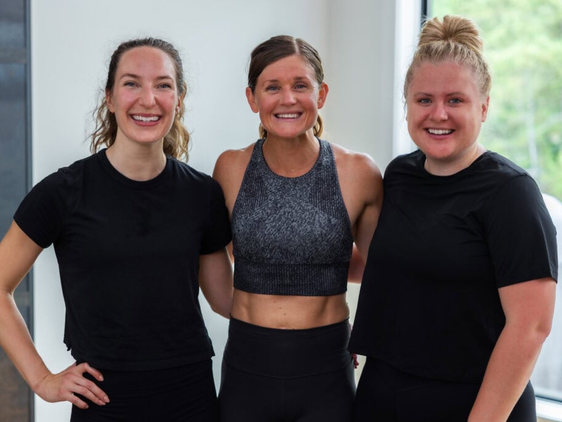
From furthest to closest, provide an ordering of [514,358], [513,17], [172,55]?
[513,17]
[172,55]
[514,358]

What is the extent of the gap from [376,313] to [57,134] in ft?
3.86

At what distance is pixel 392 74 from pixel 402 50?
101mm

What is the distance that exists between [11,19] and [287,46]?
0.83 meters

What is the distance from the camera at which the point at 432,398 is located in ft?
5.02

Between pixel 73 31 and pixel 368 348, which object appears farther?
pixel 73 31

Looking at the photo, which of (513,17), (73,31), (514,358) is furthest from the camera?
(513,17)

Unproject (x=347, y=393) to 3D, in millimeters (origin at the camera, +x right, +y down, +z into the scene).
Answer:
(169, 467, 1785)

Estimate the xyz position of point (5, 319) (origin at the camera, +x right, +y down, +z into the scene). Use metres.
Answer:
(-0.63, 0.25, 1.59)

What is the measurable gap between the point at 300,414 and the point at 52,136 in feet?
3.75

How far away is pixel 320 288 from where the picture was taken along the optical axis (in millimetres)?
1798

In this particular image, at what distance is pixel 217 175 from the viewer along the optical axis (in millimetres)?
1914

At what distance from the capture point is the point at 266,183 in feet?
6.00

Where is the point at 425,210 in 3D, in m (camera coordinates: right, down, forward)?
(0.33, 0.00, 1.57)

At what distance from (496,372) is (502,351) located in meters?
0.05

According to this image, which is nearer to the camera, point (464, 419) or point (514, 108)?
point (464, 419)

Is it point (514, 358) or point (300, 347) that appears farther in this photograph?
point (300, 347)

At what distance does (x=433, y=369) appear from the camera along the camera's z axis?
1.53m

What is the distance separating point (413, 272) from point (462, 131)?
32cm

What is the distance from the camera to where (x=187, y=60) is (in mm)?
2581

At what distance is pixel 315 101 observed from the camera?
5.91ft

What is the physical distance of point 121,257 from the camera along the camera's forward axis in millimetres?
1558

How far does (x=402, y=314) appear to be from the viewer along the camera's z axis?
157 centimetres
